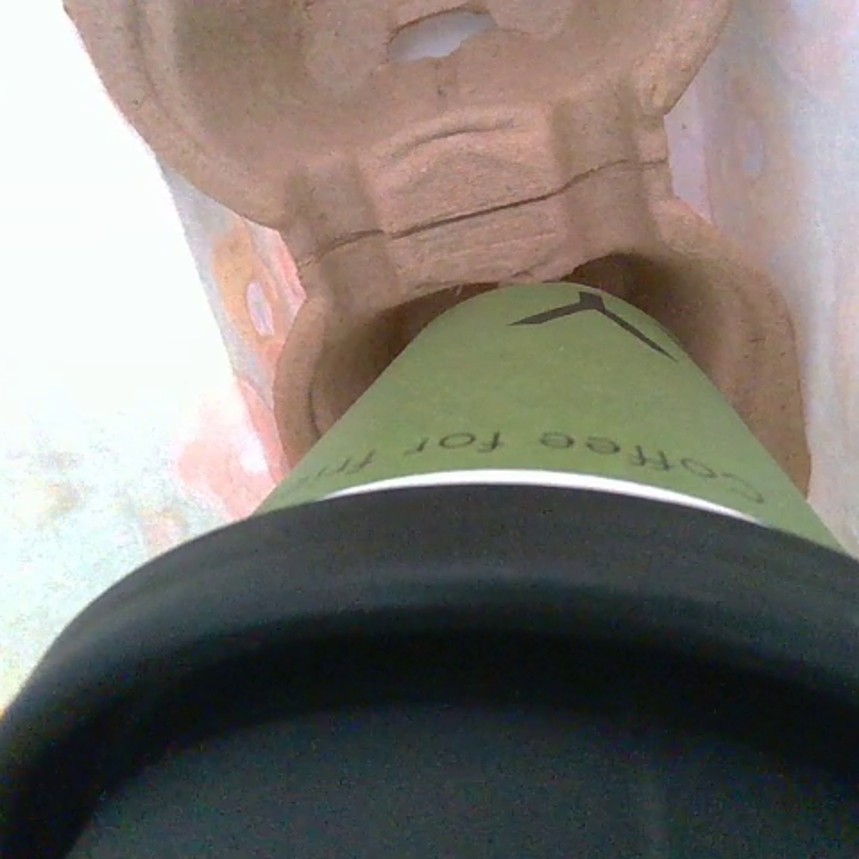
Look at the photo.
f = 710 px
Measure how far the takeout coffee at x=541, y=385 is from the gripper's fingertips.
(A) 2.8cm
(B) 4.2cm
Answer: (B)
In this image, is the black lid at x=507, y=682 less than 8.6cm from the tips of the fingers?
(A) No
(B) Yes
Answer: (B)
